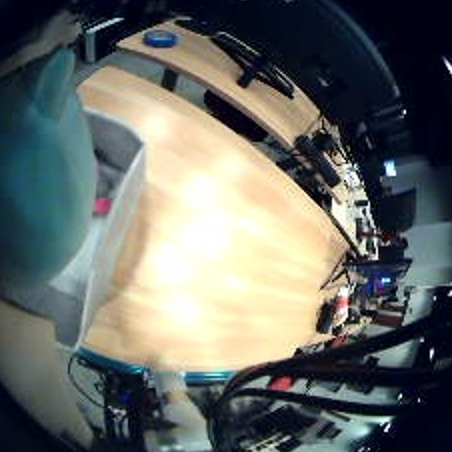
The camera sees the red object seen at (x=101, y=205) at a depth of 26 centimeters.
